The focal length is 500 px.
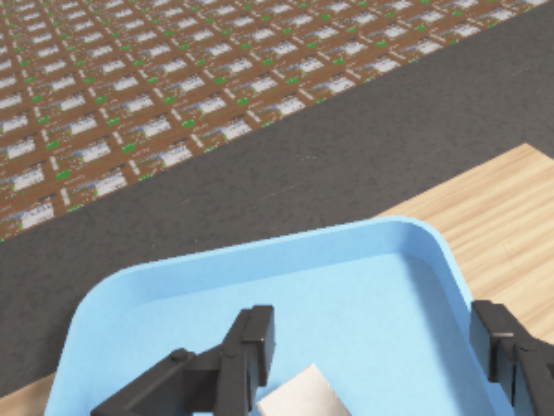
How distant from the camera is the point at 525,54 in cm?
47.0

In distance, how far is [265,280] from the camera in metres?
0.321

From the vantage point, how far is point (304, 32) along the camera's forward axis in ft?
6.766

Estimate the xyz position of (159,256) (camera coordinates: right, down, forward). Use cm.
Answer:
(-7.9, 3.2, 36.1)

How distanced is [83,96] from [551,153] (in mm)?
1886

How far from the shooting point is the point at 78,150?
167.4 centimetres

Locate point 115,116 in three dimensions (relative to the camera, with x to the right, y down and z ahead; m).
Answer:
(-0.555, -0.323, 1.795)

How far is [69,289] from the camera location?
35.5cm

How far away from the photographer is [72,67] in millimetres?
2178

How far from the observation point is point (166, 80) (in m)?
1.941

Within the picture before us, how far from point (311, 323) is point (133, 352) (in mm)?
103

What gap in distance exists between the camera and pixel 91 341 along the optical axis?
0.980ft
